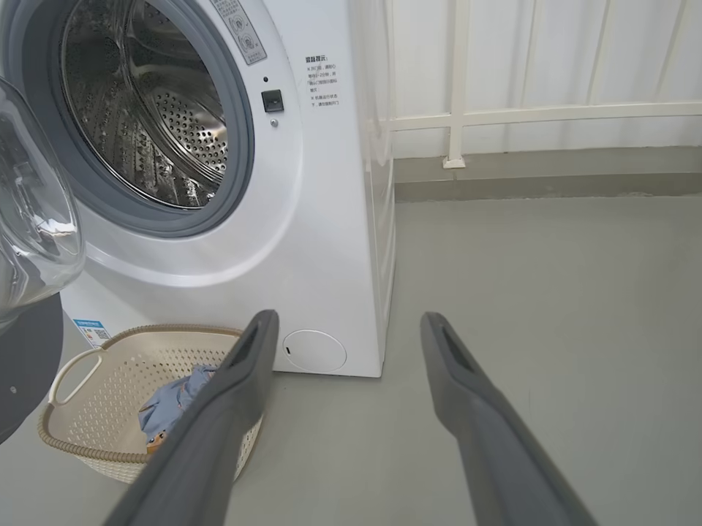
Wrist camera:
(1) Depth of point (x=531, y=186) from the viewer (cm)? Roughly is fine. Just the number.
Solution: 108
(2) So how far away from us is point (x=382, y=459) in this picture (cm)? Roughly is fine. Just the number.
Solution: 50
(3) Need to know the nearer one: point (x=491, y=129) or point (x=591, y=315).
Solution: point (x=591, y=315)
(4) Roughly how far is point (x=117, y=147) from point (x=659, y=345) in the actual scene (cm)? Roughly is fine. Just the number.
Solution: 95
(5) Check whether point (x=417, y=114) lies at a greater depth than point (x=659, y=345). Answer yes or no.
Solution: Yes
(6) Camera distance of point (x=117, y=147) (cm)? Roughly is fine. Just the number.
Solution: 56
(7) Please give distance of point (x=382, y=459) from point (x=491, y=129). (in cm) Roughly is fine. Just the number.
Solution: 107
